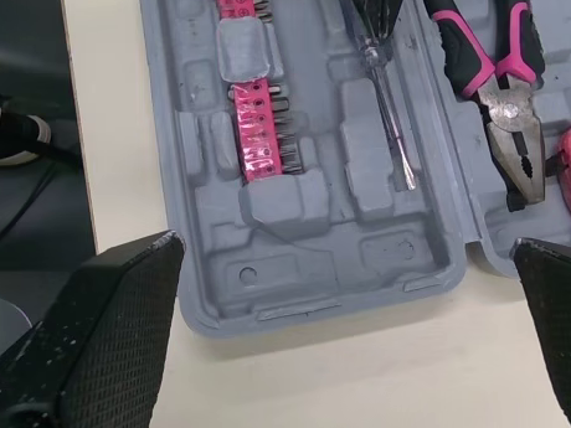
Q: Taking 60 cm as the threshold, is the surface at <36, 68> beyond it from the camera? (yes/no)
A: no
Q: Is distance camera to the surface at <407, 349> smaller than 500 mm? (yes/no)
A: yes
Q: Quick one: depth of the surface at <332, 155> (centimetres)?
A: 21.9 cm
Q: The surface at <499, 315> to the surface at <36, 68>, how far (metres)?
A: 0.360 m
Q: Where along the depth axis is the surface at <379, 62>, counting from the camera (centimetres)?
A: 22.2 cm
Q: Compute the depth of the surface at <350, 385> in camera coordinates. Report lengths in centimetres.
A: 20.8 cm
